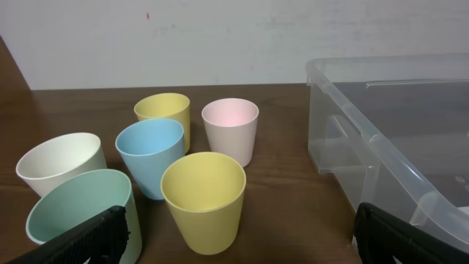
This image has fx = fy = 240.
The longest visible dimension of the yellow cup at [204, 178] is 9.7 centimeters.
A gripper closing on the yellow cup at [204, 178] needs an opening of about 6.8 centimeters.
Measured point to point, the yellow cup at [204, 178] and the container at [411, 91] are 33.6 centimeters apart.
